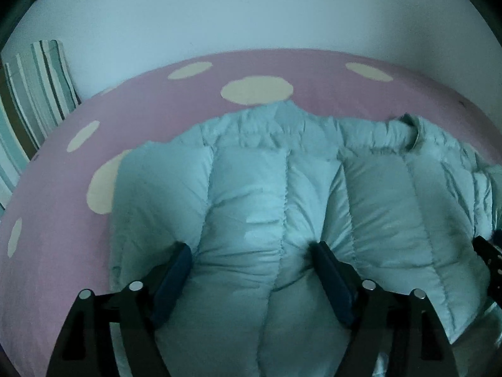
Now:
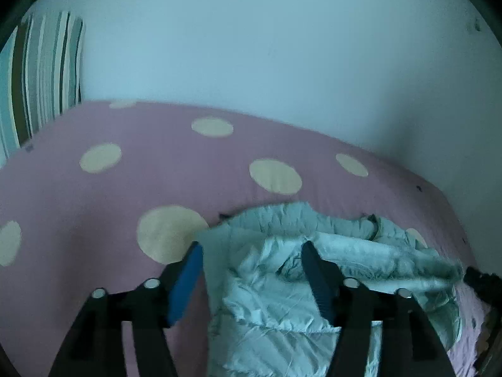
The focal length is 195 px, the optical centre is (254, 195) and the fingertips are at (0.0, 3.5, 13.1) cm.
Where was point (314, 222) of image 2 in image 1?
[299, 122]
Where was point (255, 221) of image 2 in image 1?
[196, 135]
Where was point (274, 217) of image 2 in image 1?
[231, 126]
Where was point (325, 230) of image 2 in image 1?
[323, 135]
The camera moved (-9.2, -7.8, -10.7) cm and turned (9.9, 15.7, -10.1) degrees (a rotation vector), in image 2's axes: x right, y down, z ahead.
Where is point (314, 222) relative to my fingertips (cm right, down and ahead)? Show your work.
Same point in image 1: (299, 122)
Lens distortion: small
Without the rotation = (299, 122) rotated by (-9.9, -15.7, 10.1) degrees = (252, 164)
Disparity in x = 252 − 314 = -62 px
Pixels from centre = 252 − 254 = -2 px
Depth = (focal length × move right − pixels from centre × move ahead) / disparity = (195 × (-9.2) − (-2) × (-10.7)) / (-62) = (-1794 − 21.4) / (-62) = -1815.4 / (-62) = 29.3 cm
Right of the camera ≈ 9.3 cm
Down from the camera ≈ 4.2 cm
From the fingertips = (right, down, depth) − fingertips = (9.3, 4.2, 29.3) − (0.0, 3.5, 13.1) = (9.3, 0.7, 16.2) cm
Would the fingertips close on that exact spot? no
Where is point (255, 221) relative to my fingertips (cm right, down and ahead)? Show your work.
Same point in image 1: (196, 135)
Lens distortion: small
Without the rotation = (196, 135) rotated by (-9.9, -15.7, 10.1) degrees = (145, 151)
Disparity in x = 145 − 255 = -110 px
Pixels from centre = 145 − 254 = -109 px
Depth = (focal length × move right − pixels from centre × move ahead) / disparity = (195 × (-9.2) − (-109) × (-10.7)) / (-110) = (-1794 − 1166.3) / (-110) = -2960.3 / (-110) = 26.9 cm
Right of the camera = (x − centre x) × depth / focal length = (255 − 254) × 26.9 / 195 = 0.1 cm
Down from the camera = (y − centre y) × depth / focal length = (221 − 195) × 26.9 / 195 = 3.6 cm
From the fingertips = (right, down, depth) − fingertips = (0.1, 3.6, 26.9) − (0.0, 3.5, 13.1) = (0.1, 0.1, 13.8) cm
Would the fingertips close on that exact spot? no
